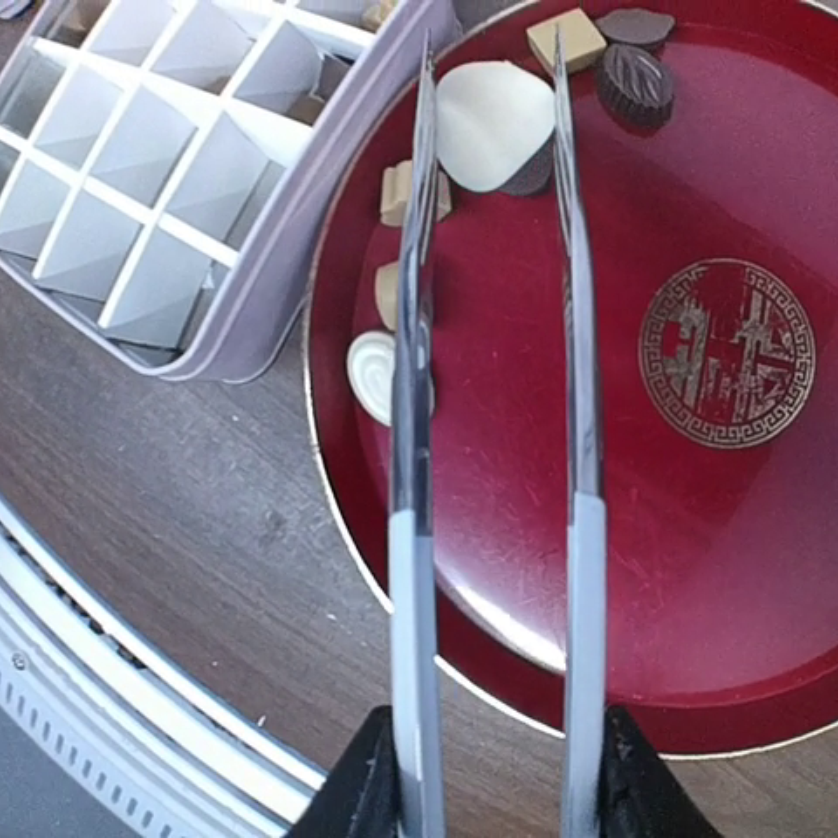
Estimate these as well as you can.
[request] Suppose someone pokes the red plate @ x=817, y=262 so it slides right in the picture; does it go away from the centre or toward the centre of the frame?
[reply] away from the centre
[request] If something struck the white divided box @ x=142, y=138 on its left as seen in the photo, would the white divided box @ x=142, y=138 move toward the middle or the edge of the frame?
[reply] the middle
